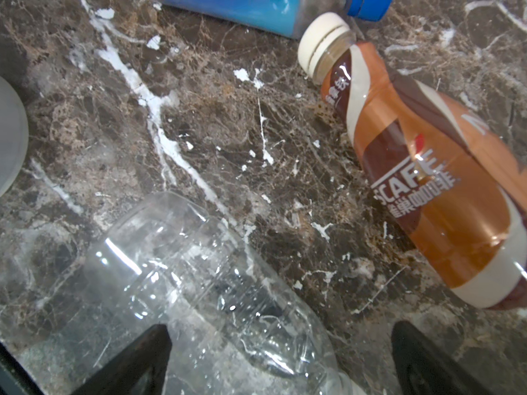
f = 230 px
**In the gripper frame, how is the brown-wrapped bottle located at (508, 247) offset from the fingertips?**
right 9.2 cm / up 3.1 cm / forward 1.2 cm

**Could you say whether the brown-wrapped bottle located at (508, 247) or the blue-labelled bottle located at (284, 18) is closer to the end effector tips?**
the brown-wrapped bottle

